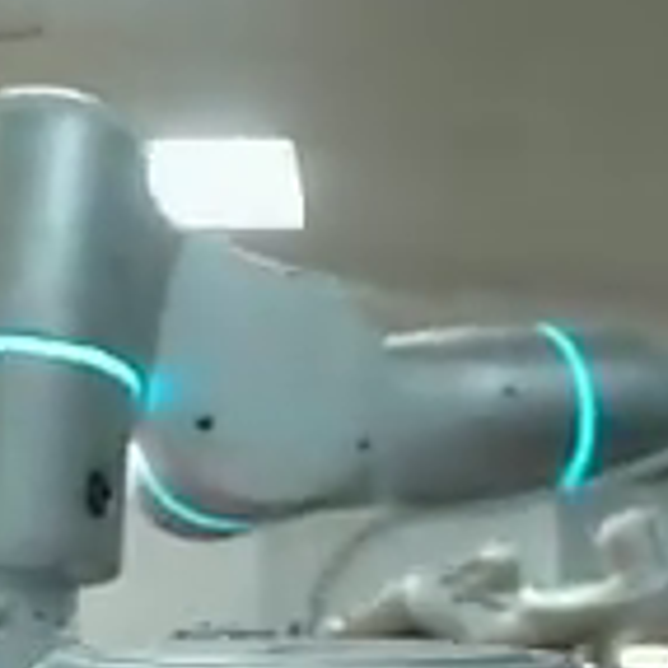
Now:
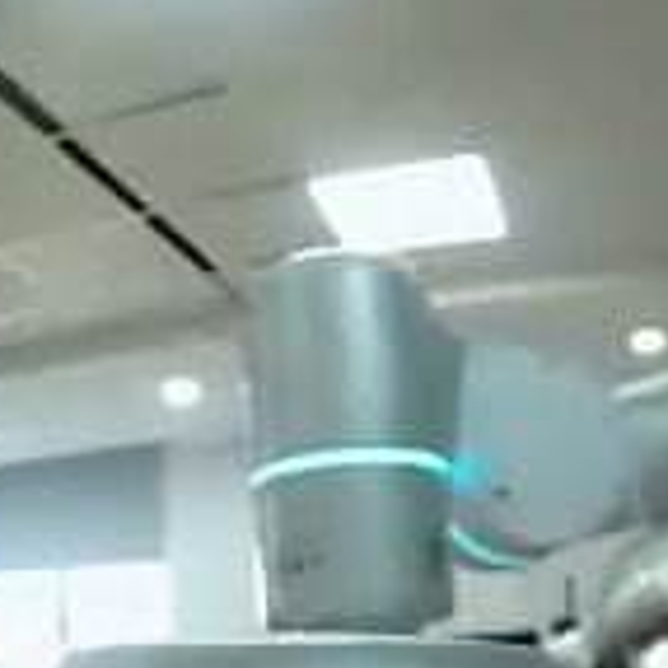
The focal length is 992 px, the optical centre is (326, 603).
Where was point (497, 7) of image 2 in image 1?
out of view
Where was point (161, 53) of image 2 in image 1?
out of view
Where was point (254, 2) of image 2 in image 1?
out of view
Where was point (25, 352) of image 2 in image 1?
out of view
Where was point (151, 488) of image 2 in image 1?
out of view
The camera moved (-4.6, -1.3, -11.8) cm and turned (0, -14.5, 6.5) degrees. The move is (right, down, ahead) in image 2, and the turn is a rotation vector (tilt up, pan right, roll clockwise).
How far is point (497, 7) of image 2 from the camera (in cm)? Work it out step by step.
Same point in image 1: out of view, so can't triangulate
Estimated depth ≈ 219.1 cm
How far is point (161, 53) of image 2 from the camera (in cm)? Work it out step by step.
Same point in image 1: out of view, so can't triangulate
Estimated depth ≈ 232.9 cm
